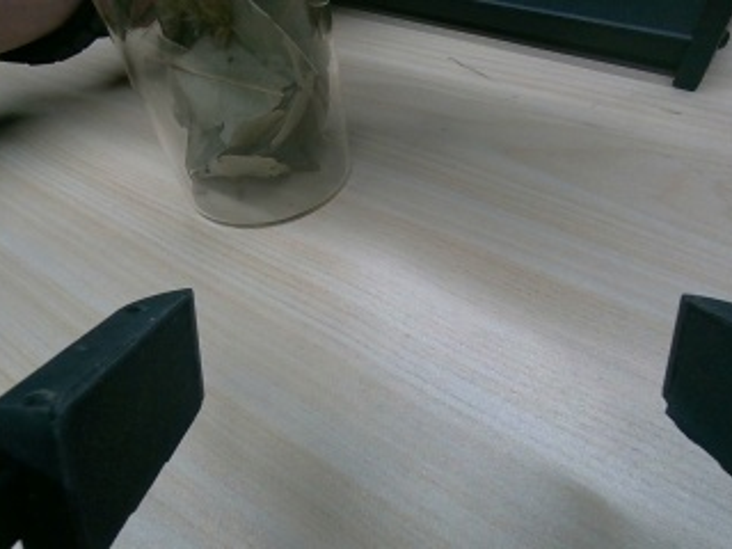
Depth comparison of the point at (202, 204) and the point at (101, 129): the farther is the point at (101, 129).
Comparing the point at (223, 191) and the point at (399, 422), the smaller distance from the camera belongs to the point at (399, 422).
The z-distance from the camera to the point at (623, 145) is 7.4 inches.
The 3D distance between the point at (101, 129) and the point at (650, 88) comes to 9.8 inches.
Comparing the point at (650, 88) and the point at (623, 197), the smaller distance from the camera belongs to the point at (623, 197).
